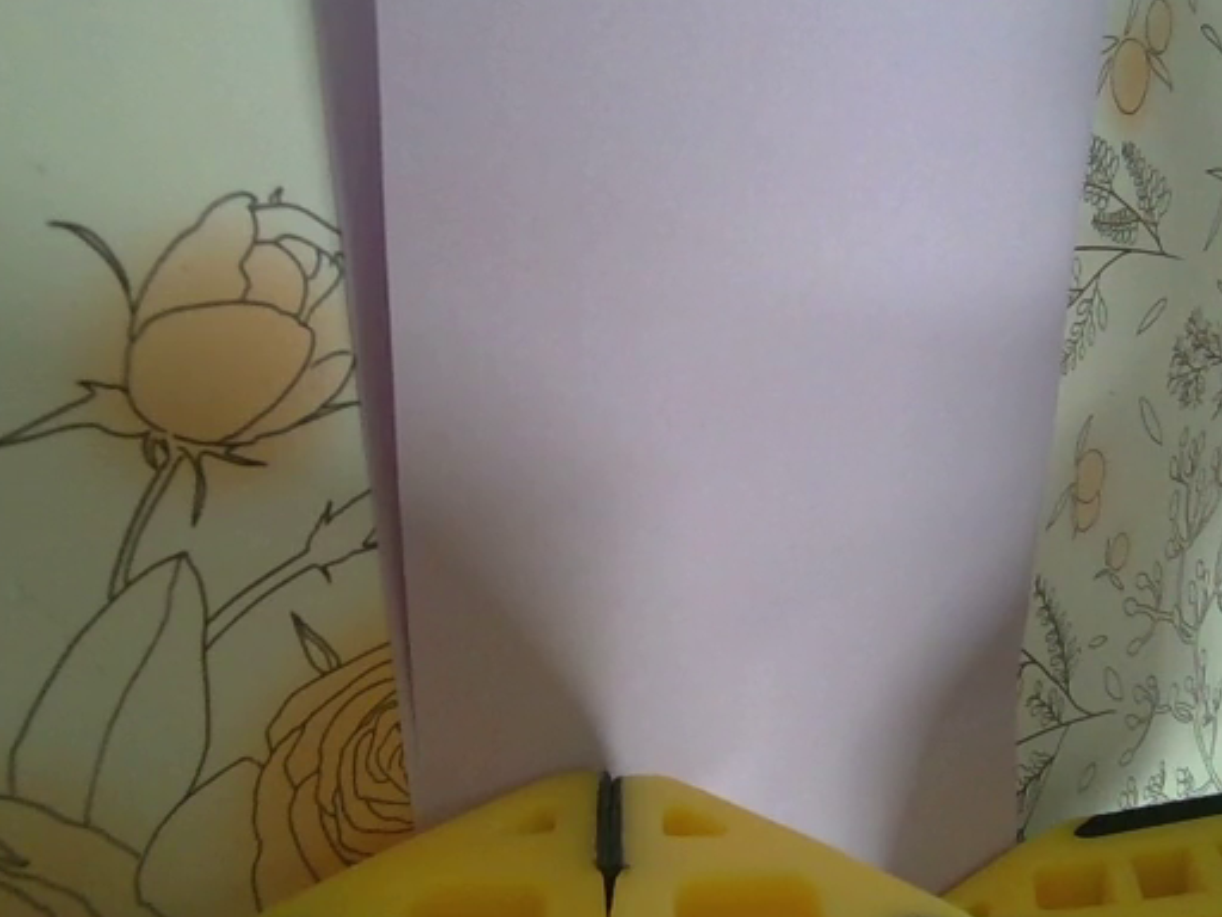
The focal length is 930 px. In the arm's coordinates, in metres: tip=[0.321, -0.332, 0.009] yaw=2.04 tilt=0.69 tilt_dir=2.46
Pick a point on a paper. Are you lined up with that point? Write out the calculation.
Paper: at (733, 170)
Where the gripper would land, going straight down: (595, 816)
Error right in the picture ~ 0.017 m
Error up in the picture ~ 0.064 m
Picture right, in the arm's axes = (cos(yaw), sin(yaw)) = (cos(2.04), sin(2.04)) = (-0.452, 0.892)
Picture up, in the arm's axes = (-sin(yaw), cos(yaw)) = (-0.892, -0.452)
Move = error right * picture right + error up * picture up = 0.017 * (-0.452, 0.892) + 0.064 * (-0.892, -0.452) = (-0.065, -0.014) m
Goal = tip + move = (0.321, -0.332) + (-0.065, -0.014) = (0.256, -0.346) m
Distance to move = sqrt((-0.065)**2 + (-0.014)**2) = 0.066 m
Lined up (within 0.02 m)? 0.066 >= 0.02, so no
